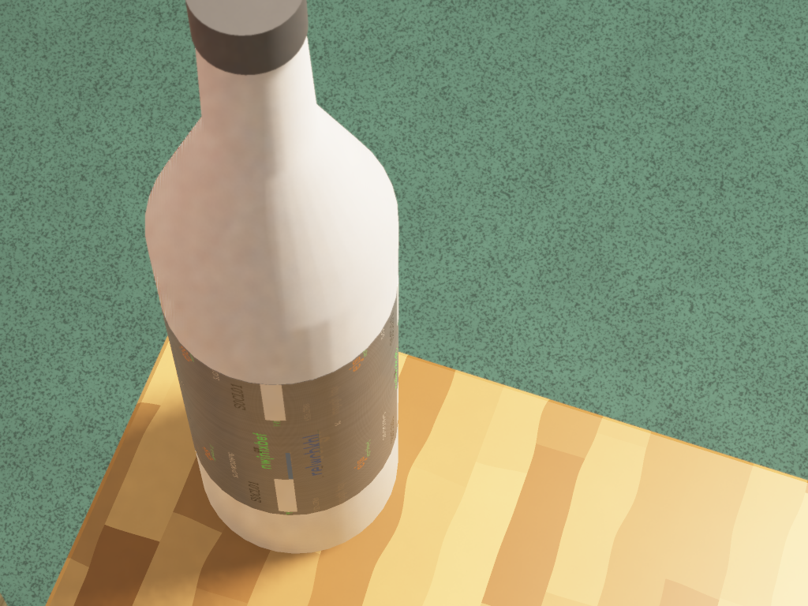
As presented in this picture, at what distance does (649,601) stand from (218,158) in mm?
282

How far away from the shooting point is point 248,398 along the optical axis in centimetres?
60.0

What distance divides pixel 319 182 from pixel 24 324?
1020 millimetres

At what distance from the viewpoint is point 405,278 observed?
1533 mm

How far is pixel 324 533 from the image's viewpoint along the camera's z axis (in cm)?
70.8

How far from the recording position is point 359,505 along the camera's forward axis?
70.1 cm

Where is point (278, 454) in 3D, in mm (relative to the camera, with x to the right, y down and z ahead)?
(-42, 51, 637)

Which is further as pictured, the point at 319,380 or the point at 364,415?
the point at 364,415

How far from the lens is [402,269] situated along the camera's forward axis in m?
1.536

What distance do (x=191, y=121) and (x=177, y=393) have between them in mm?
874

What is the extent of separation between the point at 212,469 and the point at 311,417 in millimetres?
81

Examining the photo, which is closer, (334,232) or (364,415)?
(334,232)

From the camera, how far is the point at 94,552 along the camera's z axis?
721 millimetres

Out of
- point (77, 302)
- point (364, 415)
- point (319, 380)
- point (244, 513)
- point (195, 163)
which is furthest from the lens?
point (77, 302)

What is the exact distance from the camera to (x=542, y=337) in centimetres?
150.9

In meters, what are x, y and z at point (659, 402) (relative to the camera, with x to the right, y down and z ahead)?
(0.198, 0.077, 1.483)

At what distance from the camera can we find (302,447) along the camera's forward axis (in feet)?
2.076

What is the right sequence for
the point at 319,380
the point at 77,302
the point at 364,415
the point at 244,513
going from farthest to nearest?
the point at 77,302 → the point at 244,513 → the point at 364,415 → the point at 319,380

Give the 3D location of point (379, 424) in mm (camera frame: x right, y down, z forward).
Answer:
(-8, 42, 658)

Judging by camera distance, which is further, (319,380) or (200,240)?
(319,380)

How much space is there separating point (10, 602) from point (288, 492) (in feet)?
2.609

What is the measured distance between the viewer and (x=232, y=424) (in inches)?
24.57

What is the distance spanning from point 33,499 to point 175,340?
2.887 feet
